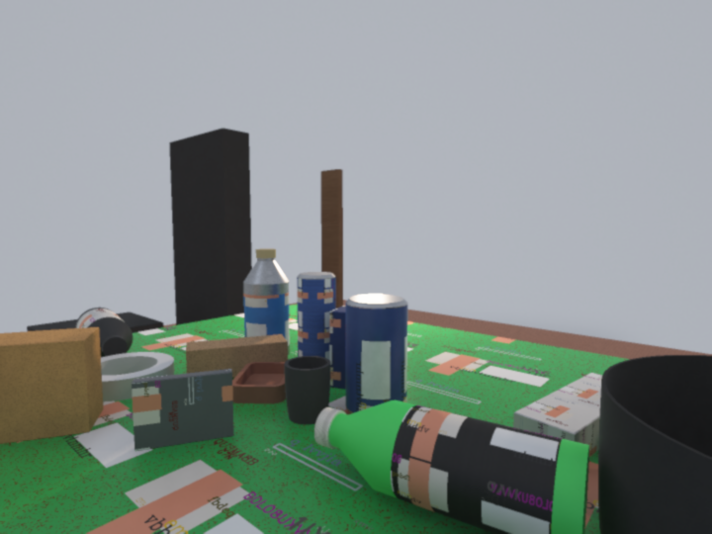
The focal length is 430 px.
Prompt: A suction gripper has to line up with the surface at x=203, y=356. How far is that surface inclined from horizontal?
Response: Around 90°

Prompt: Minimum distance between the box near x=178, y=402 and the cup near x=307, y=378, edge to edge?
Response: Around 0.053 m

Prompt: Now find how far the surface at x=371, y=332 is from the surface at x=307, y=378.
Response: Around 0.077 m

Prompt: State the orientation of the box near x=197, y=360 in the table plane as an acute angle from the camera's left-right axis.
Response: Around 21°

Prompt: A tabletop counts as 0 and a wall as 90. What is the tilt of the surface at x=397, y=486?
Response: Around 73°

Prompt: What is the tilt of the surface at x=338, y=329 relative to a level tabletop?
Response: Around 90°

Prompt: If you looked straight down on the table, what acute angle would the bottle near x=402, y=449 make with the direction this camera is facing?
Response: Around 59°

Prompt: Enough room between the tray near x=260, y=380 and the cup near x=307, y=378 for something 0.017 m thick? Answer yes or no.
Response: Yes

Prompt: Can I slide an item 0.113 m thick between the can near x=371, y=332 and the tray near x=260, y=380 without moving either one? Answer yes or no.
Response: No

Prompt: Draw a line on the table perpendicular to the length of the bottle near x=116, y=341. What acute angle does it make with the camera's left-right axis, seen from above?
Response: Around 38°

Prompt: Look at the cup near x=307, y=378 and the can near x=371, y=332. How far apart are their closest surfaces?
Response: Around 0.017 m

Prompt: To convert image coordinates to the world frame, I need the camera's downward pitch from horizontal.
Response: Around 5°

